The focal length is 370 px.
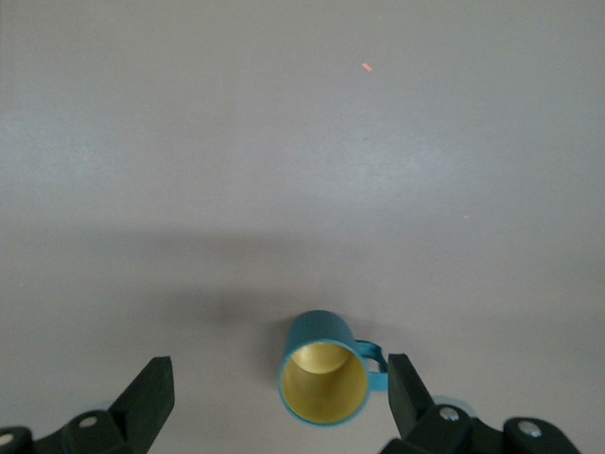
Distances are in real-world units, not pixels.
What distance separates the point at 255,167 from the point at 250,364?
0.222 metres

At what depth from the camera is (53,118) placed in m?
0.400

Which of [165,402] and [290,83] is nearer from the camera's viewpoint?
[165,402]

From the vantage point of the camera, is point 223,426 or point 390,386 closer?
point 390,386

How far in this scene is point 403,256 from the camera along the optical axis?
403mm

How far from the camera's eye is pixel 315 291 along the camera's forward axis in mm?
408

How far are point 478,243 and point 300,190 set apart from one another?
205mm

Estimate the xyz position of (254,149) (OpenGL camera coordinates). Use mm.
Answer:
(-55, 85, -398)

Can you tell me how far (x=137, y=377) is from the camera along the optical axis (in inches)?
5.11

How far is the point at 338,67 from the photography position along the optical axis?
390 mm

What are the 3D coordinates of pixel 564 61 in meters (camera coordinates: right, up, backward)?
(0.276, 0.177, -0.385)

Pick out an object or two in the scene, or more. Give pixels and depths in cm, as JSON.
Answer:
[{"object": "cup", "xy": [323, 380], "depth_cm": 38.8}]

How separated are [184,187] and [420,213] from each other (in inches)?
10.23

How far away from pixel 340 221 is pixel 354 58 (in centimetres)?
17.6

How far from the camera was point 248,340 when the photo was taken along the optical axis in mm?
413

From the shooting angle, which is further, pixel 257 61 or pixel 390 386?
pixel 257 61

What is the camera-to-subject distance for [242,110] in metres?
0.395

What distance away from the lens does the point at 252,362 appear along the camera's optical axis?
1.363 ft
